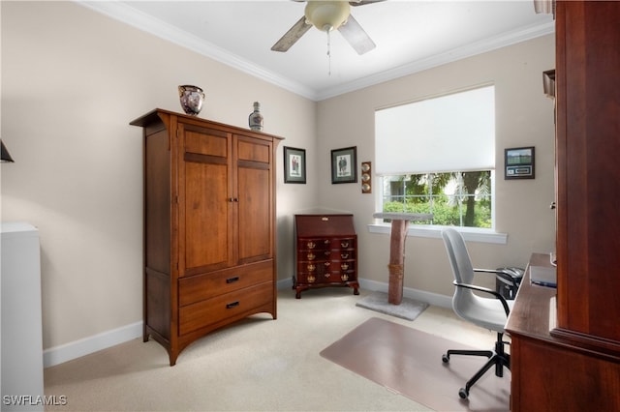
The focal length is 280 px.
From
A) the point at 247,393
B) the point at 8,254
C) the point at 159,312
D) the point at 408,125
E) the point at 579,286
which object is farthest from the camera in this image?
the point at 408,125

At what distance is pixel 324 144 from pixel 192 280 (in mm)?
2846

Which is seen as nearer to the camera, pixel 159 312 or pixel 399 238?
pixel 159 312

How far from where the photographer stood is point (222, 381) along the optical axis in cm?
194

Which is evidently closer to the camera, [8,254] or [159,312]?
[8,254]

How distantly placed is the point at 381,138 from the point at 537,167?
1732mm

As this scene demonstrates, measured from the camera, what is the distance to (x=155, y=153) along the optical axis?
2.37m

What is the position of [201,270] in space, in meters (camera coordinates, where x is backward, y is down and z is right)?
(-2.34, 0.54, -0.92)

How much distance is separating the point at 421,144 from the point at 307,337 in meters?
2.56

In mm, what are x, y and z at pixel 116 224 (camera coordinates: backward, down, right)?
(-2436, 165, -1692)

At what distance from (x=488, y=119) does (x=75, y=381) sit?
14.0 ft

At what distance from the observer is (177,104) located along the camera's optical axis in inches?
111

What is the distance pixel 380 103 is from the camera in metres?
3.72

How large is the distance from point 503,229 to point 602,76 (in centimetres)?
255

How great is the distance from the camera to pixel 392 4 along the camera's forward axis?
92.0 inches

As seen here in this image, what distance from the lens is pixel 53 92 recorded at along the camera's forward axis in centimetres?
212

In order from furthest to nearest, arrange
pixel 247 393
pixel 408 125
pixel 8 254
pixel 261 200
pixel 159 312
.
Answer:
pixel 408 125, pixel 261 200, pixel 159 312, pixel 247 393, pixel 8 254

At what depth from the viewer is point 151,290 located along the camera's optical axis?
245cm

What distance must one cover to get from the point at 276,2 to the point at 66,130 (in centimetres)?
197

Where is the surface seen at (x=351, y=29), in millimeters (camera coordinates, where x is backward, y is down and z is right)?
(-2020, -1283, 299)

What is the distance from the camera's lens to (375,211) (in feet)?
12.6

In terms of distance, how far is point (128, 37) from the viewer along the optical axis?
8.12ft

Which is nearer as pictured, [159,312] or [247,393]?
[247,393]
